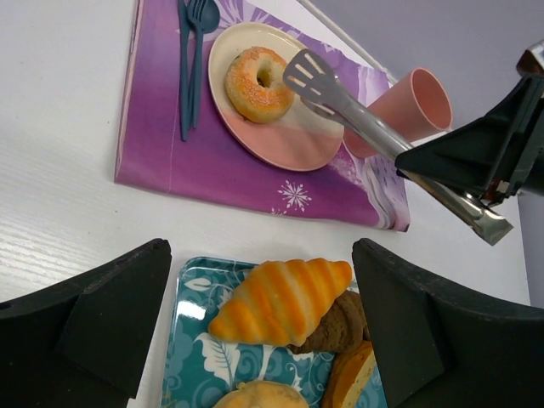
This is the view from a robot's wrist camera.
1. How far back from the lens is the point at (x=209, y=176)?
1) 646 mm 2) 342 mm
2)
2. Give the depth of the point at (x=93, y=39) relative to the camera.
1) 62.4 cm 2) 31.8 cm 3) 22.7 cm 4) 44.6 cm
2)
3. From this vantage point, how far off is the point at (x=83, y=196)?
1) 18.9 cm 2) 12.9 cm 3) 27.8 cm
3)
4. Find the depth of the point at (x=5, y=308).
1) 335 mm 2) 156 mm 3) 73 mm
3)
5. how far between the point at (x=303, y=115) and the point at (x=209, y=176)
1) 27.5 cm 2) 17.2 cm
2)
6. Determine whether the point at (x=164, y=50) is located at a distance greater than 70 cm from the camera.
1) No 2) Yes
1)
